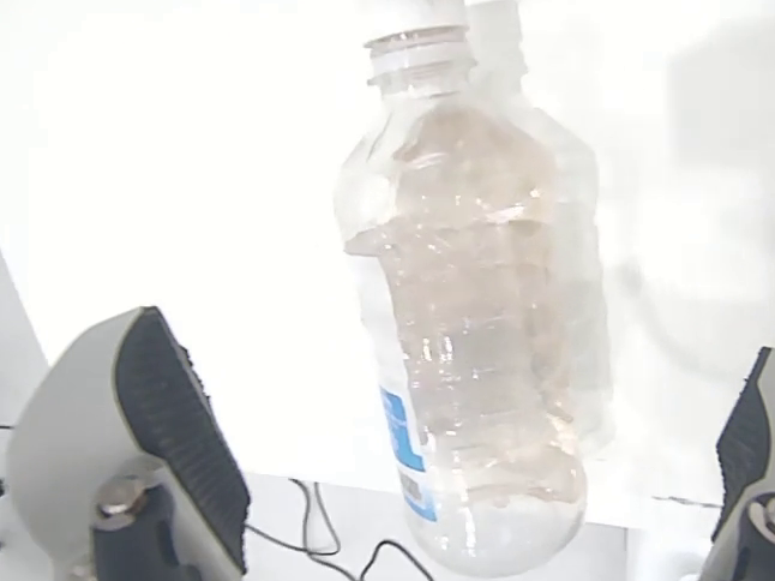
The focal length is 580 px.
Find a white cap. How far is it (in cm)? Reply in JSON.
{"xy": [418, 5], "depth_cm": 14.3}
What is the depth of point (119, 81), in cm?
23.5
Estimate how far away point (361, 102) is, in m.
0.205
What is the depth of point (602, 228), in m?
0.195
